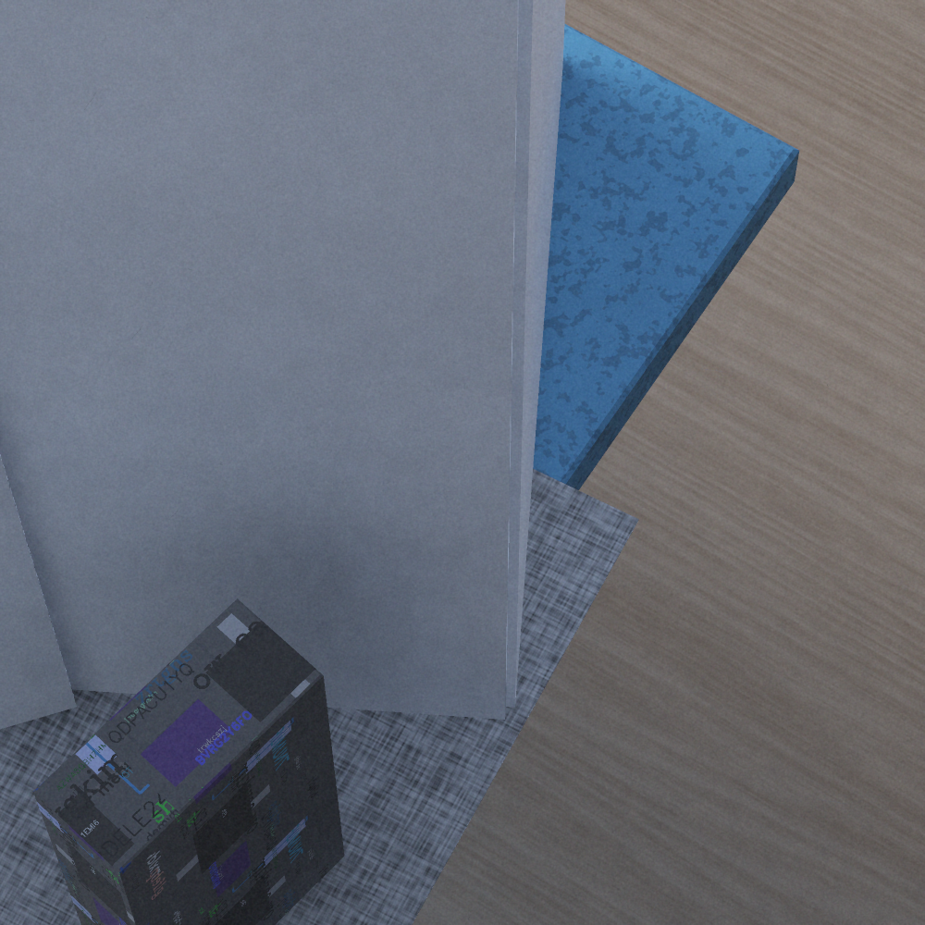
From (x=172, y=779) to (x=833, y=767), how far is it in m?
0.91

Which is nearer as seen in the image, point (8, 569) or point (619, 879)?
point (8, 569)

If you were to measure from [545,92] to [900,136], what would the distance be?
1.07m

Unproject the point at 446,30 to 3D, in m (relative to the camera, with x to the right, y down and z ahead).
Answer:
(-0.004, -0.108, 0.821)

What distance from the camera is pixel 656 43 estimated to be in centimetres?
210.8

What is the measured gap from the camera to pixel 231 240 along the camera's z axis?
0.93 meters

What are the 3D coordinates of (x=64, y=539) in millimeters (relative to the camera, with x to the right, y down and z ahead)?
(-136, 26, 1127)

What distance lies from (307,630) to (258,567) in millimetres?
56

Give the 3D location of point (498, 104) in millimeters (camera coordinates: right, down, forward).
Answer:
(9, -93, 851)

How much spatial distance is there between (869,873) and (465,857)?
22.9 cm

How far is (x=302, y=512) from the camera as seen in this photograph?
1.09m

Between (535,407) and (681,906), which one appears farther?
(681,906)

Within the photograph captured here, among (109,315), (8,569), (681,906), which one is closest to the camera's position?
(109,315)

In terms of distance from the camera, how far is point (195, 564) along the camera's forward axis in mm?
1137

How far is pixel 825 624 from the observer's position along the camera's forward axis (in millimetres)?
1933

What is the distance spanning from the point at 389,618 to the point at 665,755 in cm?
75.4

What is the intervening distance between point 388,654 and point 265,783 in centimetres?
12.0

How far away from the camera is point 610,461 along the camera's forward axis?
198.0cm

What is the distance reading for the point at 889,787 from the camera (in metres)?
1.89

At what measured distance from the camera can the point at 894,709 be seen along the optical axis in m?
1.91

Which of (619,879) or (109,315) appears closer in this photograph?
(109,315)

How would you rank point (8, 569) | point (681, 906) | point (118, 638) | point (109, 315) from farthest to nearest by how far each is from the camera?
point (681, 906)
point (118, 638)
point (8, 569)
point (109, 315)

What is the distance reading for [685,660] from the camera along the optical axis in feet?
6.31
